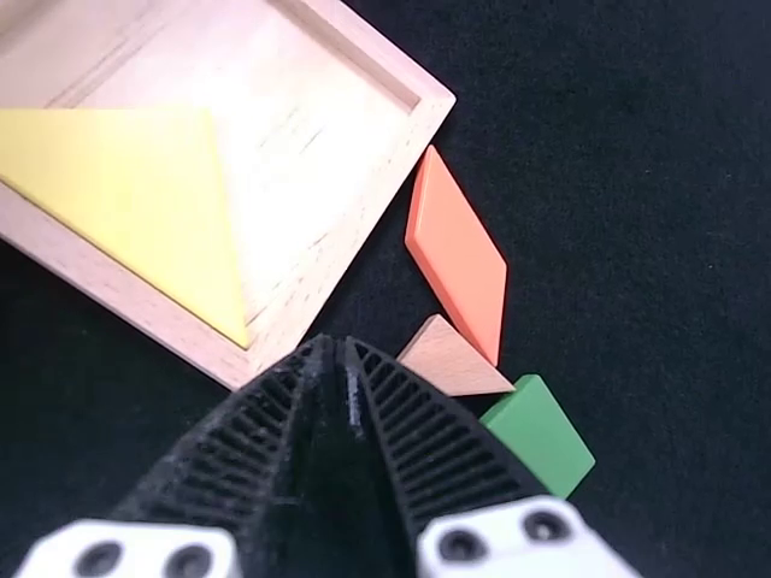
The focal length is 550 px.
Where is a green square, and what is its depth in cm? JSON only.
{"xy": [539, 435], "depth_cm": 16.7}
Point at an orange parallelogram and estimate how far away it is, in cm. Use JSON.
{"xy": [458, 253], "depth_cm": 17.9}
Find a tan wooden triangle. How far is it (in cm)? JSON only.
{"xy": [452, 363], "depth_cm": 16.4}
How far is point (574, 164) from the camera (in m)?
0.215
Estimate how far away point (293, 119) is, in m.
0.173
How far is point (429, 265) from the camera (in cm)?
17.2
